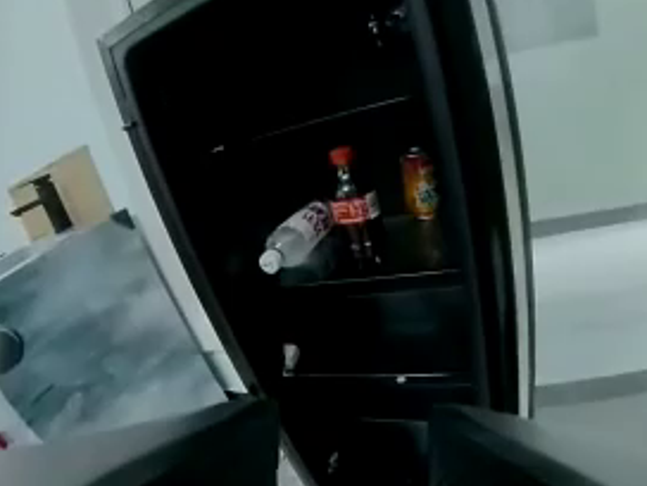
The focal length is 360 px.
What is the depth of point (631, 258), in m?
0.673
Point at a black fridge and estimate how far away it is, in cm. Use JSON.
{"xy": [231, 120], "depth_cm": 48.7}
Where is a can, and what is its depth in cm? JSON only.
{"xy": [417, 165], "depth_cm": 52.9}
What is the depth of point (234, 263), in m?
0.474
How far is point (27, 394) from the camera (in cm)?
53.0
